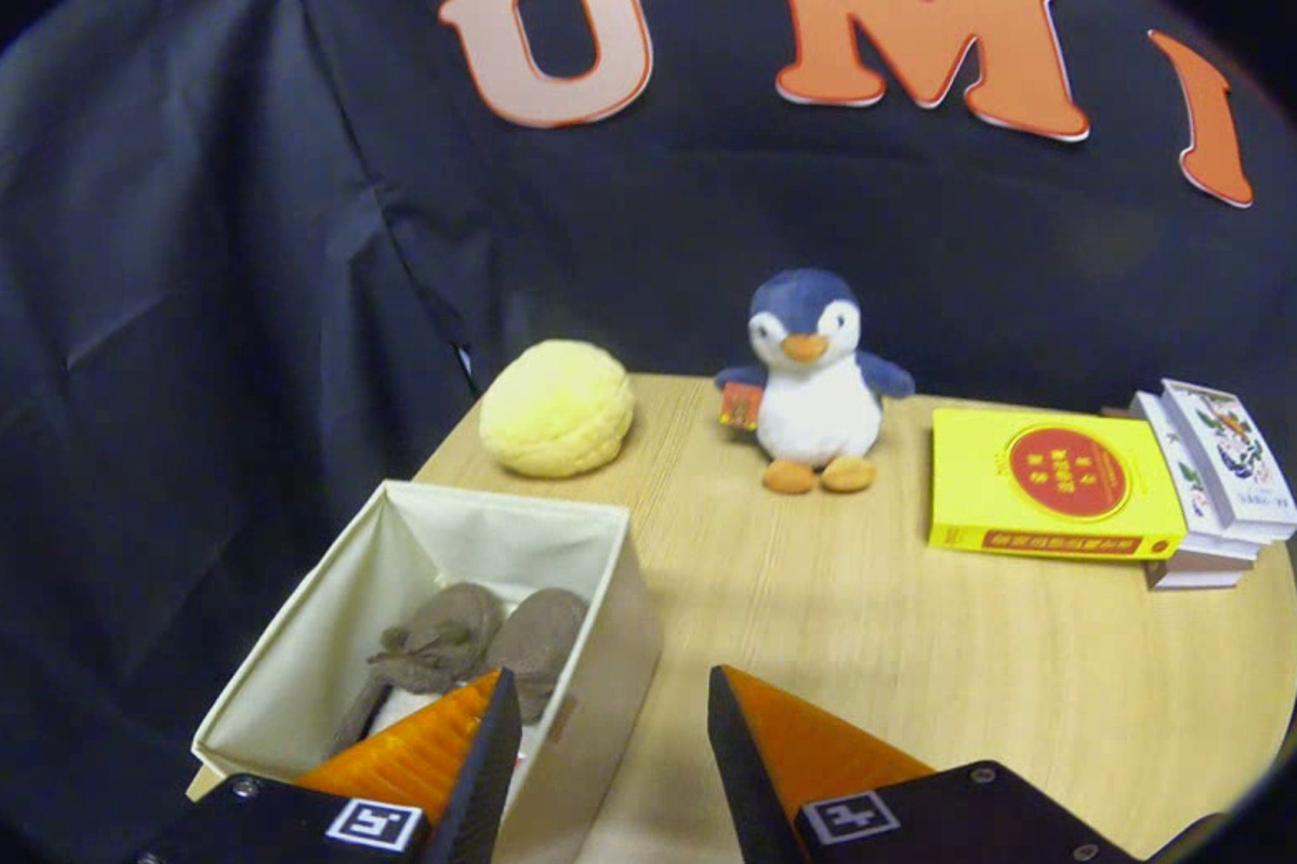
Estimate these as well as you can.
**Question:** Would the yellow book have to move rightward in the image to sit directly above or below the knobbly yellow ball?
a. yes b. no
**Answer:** b

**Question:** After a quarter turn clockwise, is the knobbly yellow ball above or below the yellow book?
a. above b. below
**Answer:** a

